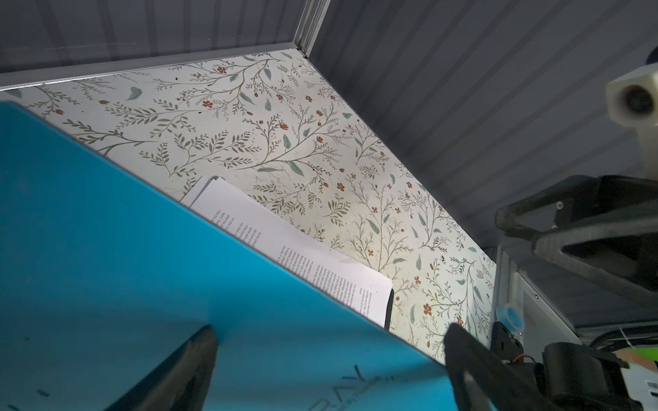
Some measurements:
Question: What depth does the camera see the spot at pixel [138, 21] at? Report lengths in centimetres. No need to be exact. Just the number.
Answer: 34

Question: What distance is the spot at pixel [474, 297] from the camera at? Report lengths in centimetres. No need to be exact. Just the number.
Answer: 46

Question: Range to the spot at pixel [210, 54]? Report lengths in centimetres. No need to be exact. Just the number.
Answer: 43

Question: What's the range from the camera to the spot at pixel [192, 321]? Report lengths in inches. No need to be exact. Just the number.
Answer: 4

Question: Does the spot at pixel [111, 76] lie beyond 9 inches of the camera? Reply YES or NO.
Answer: YES.

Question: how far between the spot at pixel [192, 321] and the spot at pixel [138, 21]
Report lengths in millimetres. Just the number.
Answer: 451

